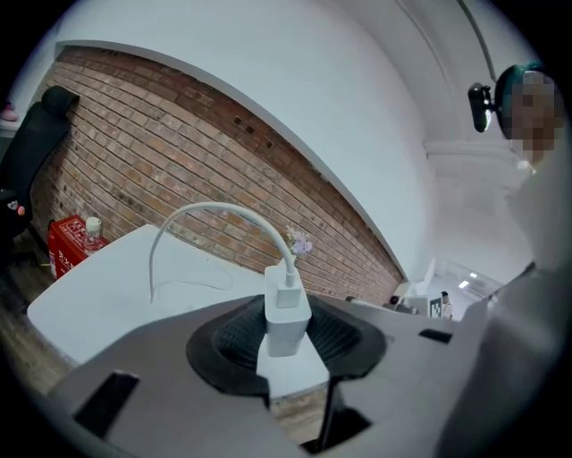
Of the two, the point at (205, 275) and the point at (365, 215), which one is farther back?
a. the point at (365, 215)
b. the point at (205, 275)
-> a. the point at (365, 215)
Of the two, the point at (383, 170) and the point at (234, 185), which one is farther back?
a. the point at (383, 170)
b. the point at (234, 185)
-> a. the point at (383, 170)
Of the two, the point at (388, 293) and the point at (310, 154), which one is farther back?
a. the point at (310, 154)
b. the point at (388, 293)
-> b. the point at (388, 293)
